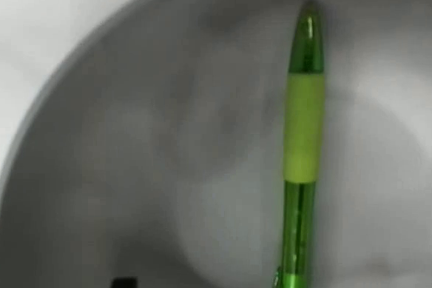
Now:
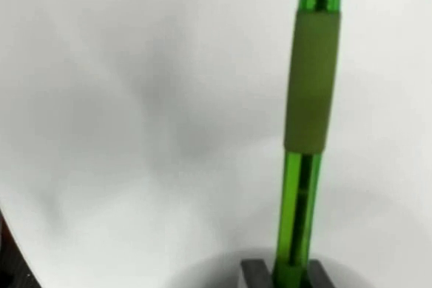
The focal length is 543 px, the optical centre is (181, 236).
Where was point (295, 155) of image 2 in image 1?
moved
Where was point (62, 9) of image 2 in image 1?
out of view
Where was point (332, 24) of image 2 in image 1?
moved
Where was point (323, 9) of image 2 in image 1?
moved
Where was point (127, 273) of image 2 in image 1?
out of view
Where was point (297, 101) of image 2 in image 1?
moved
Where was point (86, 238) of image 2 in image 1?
out of view
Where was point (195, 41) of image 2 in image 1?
out of view
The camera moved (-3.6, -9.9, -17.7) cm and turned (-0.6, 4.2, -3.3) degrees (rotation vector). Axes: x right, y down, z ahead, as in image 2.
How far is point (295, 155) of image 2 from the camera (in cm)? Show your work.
Same point in image 1: it moved, so can't triangulate
Depth by eye ≈ 14.2 cm
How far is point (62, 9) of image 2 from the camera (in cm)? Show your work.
Same point in image 1: out of view, so can't triangulate
Depth by eye ≈ 28.8 cm
